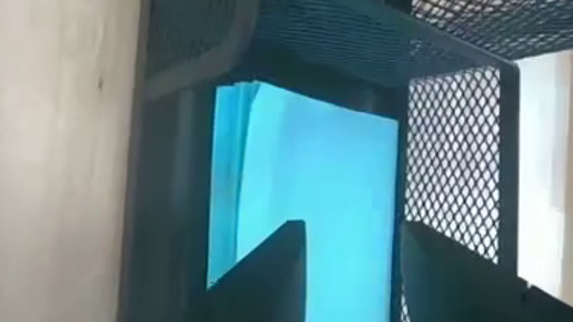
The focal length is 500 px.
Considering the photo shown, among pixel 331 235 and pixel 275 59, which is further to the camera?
pixel 331 235

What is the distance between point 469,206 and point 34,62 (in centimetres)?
13.2

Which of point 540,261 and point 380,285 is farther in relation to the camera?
point 540,261

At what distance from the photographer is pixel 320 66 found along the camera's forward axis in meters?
0.142

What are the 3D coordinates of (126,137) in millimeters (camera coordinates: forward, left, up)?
(124, 40, 6)

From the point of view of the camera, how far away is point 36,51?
112 mm

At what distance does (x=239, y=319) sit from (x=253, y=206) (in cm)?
6.9

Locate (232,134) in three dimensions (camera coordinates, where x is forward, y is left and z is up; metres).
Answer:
(0.130, 0.014, 0.007)

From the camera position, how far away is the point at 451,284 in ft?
0.248

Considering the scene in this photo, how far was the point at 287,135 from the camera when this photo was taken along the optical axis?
14.0cm

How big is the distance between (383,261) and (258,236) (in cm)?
6.0

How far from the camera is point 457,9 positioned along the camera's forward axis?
0.146m

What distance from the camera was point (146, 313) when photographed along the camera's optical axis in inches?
4.71

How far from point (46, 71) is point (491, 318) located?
103 mm

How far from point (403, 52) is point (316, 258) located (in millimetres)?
66

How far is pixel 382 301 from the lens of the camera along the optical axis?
17.3 cm

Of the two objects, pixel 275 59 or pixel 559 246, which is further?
pixel 559 246

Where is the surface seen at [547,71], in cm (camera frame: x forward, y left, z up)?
(28.0, -15.0, 5.1)

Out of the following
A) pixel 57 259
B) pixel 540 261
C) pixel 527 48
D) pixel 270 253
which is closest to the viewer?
pixel 270 253

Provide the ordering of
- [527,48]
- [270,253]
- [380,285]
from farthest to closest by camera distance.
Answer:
[380,285] → [527,48] → [270,253]

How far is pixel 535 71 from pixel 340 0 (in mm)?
205

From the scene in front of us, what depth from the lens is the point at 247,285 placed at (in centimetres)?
7.2

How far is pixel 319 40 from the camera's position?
0.413 ft
